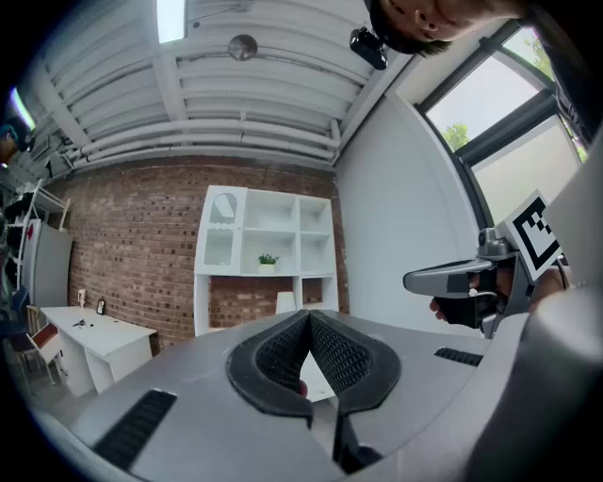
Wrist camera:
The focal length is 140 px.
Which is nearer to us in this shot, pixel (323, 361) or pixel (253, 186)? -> pixel (323, 361)
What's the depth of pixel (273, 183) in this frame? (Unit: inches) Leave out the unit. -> 57.2
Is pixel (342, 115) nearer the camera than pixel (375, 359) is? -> no
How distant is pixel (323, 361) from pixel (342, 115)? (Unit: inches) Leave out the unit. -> 77.4
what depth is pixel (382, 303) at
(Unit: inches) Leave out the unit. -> 39.7
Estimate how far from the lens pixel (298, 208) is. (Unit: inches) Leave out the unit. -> 44.2
